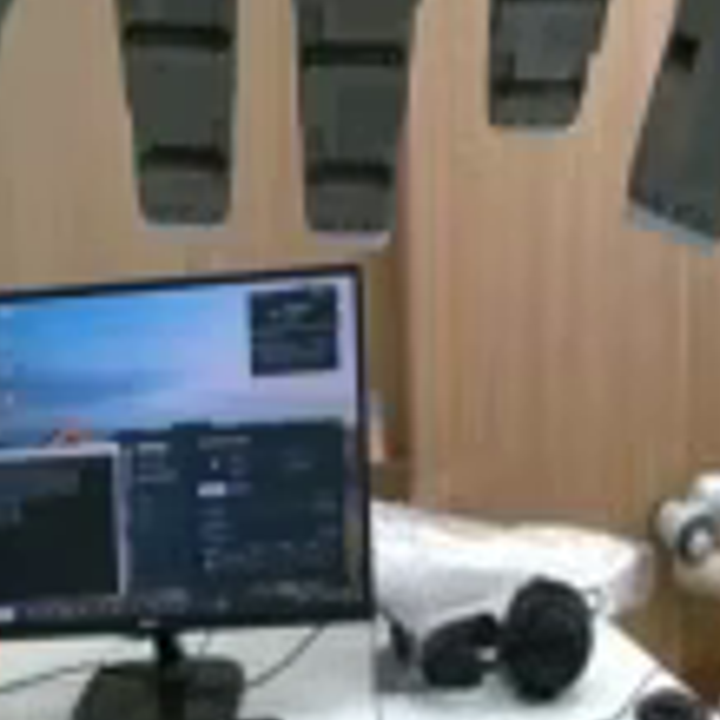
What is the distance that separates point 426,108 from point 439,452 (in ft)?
2.33

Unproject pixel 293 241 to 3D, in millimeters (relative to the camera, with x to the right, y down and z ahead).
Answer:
(-193, -253, 2621)

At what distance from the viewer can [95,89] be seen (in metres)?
2.62

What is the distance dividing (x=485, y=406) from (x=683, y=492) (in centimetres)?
65.0

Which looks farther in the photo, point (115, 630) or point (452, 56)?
point (452, 56)

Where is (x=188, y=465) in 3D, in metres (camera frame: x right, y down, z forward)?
(-0.207, 0.096, 1.074)

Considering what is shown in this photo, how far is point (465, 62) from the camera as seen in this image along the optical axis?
2.53m

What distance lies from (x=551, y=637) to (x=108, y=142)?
197.7 cm

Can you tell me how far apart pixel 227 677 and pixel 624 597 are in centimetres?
54.0

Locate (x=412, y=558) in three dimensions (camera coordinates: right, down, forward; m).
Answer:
(0.066, 0.191, 1.147)

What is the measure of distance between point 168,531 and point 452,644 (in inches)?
14.25

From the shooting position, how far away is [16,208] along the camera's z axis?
8.519 feet

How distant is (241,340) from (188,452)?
0.393ft

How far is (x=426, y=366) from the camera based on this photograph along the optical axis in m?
2.53

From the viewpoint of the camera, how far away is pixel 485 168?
2.55 metres

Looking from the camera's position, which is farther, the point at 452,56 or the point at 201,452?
the point at 452,56

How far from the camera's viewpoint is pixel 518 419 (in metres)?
2.60

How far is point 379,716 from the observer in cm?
104.2

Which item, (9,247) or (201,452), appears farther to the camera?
(9,247)

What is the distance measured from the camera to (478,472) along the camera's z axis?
2.58 metres

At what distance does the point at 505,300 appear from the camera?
2.58 m
